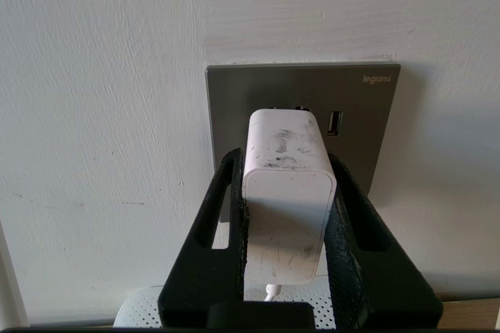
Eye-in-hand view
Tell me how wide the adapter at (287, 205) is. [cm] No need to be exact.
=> 3
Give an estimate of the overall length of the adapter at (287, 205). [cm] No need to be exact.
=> 7
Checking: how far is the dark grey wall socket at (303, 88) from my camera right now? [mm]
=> 139
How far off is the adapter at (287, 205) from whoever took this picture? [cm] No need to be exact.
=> 10
